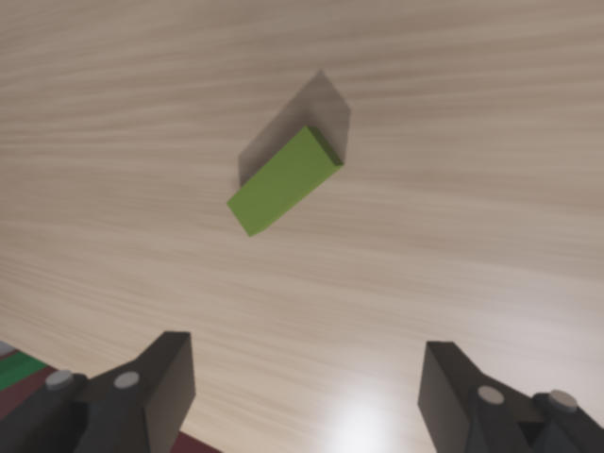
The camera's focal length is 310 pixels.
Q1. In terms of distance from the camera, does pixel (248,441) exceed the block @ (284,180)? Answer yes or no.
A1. Yes.

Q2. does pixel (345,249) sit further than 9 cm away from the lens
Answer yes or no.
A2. Yes.

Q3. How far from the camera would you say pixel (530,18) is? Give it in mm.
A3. About 135 mm.

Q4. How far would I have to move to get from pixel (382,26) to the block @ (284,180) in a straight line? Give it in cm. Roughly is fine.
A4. About 9 cm.

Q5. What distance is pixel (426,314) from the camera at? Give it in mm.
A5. About 184 mm.

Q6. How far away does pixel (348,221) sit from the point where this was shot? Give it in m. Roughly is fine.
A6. About 0.19 m.

